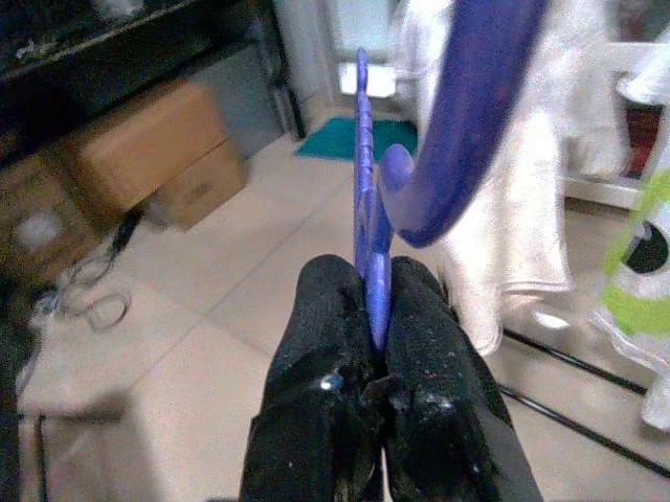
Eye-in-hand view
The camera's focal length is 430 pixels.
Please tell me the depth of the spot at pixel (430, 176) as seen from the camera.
Approx. 6.1 cm
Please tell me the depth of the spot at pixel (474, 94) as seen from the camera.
Approx. 6.6 cm
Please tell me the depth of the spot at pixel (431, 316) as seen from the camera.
Approx. 7.3 cm
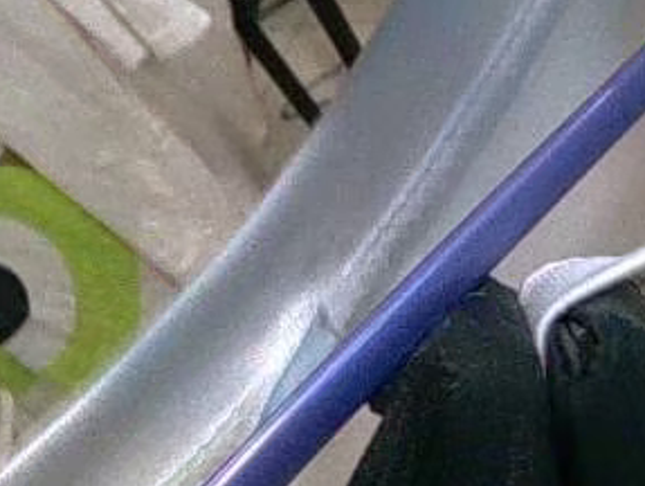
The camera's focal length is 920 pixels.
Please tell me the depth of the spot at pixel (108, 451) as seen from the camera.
Approx. 11.2 cm
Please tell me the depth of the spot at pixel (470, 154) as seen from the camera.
Approx. 10.9 cm
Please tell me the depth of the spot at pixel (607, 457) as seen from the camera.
Approx. 6.3 cm
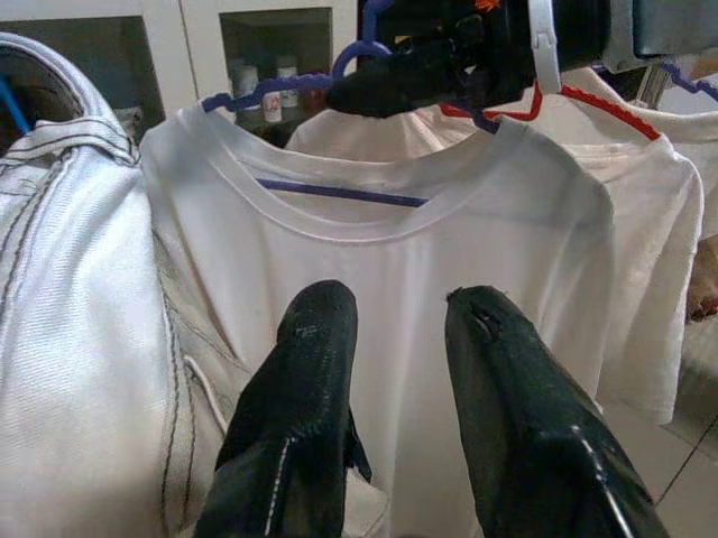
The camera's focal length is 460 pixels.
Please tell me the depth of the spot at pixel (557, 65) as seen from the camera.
Approx. 20.4 cm
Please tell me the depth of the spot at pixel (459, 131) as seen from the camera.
Approx. 34.9 cm
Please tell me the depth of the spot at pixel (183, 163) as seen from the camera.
Approx. 30.2 cm
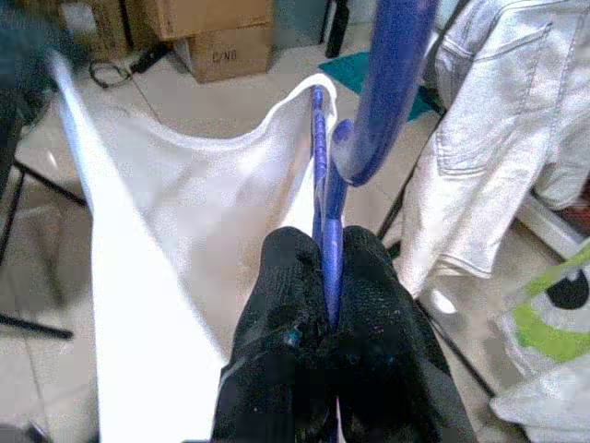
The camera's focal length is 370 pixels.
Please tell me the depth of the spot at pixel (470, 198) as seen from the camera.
Approx. 52.1 cm
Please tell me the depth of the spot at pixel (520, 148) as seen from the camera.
Approx. 51.5 cm
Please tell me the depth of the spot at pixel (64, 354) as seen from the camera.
Approx. 83.8 cm
